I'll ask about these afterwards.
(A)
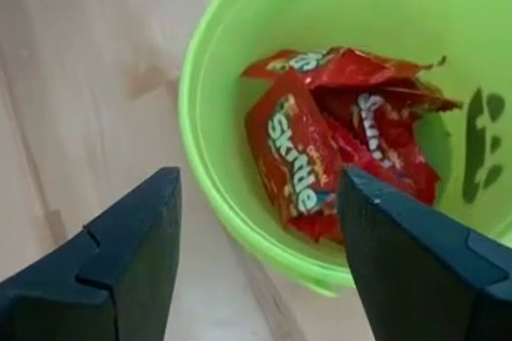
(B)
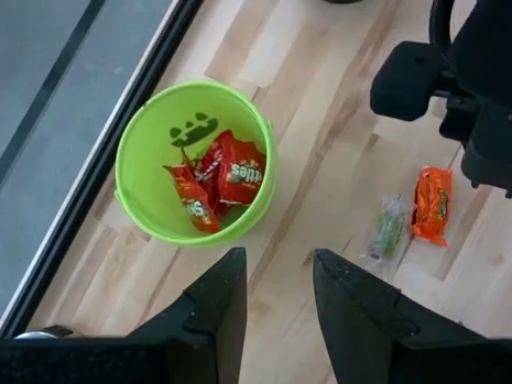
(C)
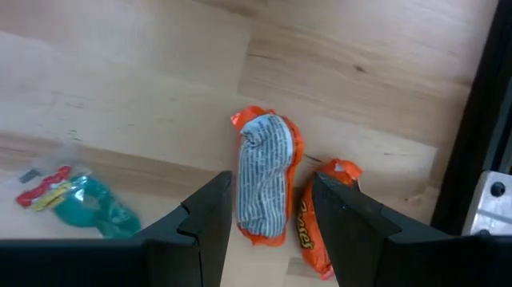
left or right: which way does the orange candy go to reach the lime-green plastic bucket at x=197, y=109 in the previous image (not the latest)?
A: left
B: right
A

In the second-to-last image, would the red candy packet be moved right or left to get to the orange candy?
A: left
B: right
B

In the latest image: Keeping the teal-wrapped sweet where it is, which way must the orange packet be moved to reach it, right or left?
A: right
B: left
B

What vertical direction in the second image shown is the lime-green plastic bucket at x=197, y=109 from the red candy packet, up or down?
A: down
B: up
B

